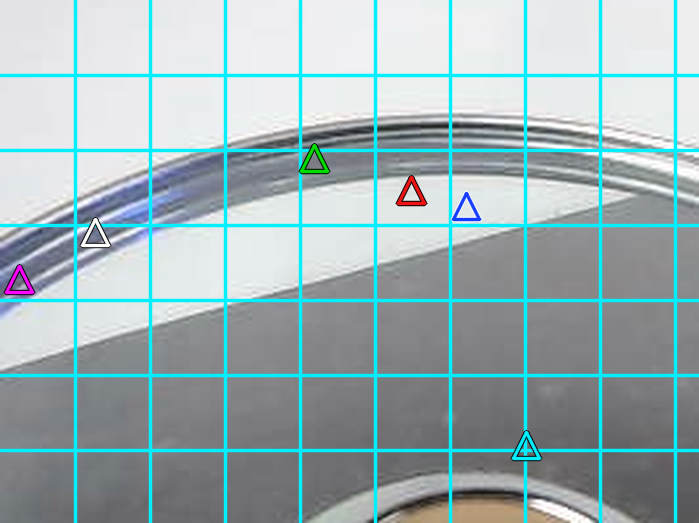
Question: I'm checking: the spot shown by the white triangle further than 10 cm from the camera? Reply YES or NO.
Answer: YES

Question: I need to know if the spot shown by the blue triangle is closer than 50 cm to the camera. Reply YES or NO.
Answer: NO

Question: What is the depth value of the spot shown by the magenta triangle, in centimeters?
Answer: 17.6 cm

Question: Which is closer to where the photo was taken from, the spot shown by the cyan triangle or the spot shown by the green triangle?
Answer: The spot shown by the green triangle

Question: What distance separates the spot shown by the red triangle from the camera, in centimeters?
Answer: 86.7 cm

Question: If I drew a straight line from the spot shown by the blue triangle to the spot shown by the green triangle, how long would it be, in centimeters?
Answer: 70.0 cm

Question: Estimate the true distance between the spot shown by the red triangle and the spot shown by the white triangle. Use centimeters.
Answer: 69.5 cm

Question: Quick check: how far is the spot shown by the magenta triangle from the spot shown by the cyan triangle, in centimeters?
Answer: 54.7 cm

